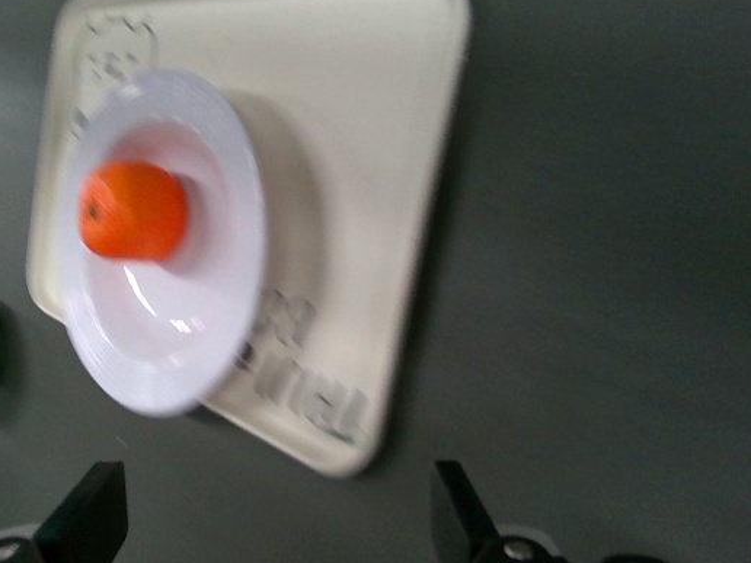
Must the jaws be moved left so they line up with the tray at pixel (x=373, y=109)? True or false?
Answer:
false
how far left or right do the fingers have to go to be in line with the plate at pixel (x=235, y=210)
Answer:
0.028 m to the left
